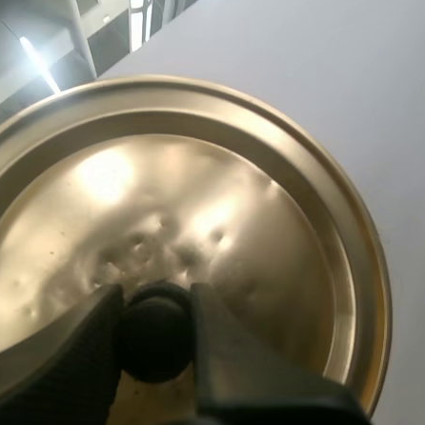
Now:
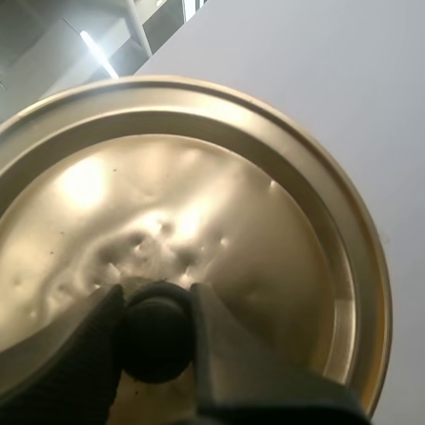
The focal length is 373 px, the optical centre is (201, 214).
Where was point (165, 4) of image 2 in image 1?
[112, 22]
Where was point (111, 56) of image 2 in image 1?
[52, 66]
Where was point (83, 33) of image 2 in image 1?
[23, 39]
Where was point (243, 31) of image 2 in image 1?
[176, 72]
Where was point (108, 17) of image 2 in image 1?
[51, 26]
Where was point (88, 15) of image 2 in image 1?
[30, 22]
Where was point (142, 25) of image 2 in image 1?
[87, 38]
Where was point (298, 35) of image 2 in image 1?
[224, 81]
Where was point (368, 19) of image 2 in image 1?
[284, 75]
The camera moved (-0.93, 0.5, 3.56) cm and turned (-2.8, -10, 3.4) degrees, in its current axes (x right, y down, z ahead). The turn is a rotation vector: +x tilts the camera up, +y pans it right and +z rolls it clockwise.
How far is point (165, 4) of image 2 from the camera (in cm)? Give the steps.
In image 1: (112, 22)
Lens distortion: small
Corrected for the turn = (112, 22) rotated by (2.8, 10, -3.4) degrees = (166, 8)
Shift in y = 8 - 4 = 4 px, too small to triangulate
Estimated depth ≈ 248.3 cm
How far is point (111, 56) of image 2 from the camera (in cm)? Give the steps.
In image 1: (52, 66)
Lens distortion: small
Corrected for the turn = (52, 66) rotated by (2.8, 10, -3.4) degrees = (113, 60)
Shift in y = 60 - 56 = 4 px, too small to triangulate
Estimated depth ≈ 248.3 cm
